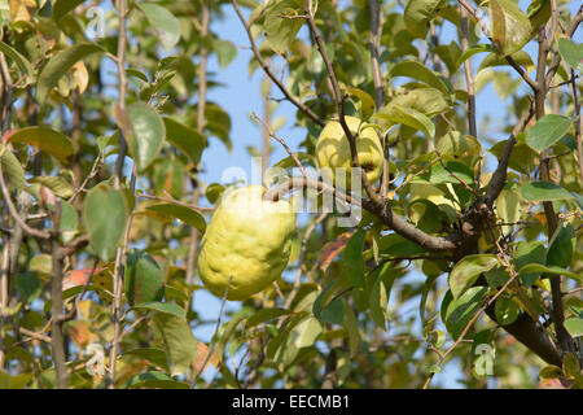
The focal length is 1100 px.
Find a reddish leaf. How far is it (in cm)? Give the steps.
Position in the image: (83, 278)
Opposite edges: (62, 280), (105, 275)
Size in pixels = sqrt((105 - 62)^2 + (280 - 275)^2) = 43 px
Real size: about 5.4 cm
Distance = focal length * real size / size in pixels = 1100 * 5.4 / 43 = 138.1 cm
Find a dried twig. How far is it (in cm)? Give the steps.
Position in the image: (281, 143)
Opposite edges: (253, 113), (307, 175)
Size in pixels = sqrt((307 - 253)^2 + (175 - 113)^2) = 82 px
Real size: about 8.7 cm
Distance = focal length * real size / size in pixels = 1100 * 8.7 / 82 = 116.7 cm
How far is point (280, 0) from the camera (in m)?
1.28
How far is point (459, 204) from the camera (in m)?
1.28
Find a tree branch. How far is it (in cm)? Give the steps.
Position in the image: (505, 160)
Opposite edges: (487, 205), (529, 105)
Size in pixels = sqrt((529 - 487)^2 + (205 - 105)^2) = 108 px
Real size: about 12.0 cm
Distance = focal length * real size / size in pixels = 1100 * 12.0 / 108 = 122.2 cm
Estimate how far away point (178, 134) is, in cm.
114.1
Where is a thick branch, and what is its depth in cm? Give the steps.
Position in the image: (57, 305)
Opposite edges: (57, 199), (60, 388)
Size in pixels = sqrt((60 - 57)^2 + (388 - 199)^2) = 189 px
Real size: about 16.8 cm
Distance = focal length * real size / size in pixels = 1100 * 16.8 / 189 = 97.8 cm
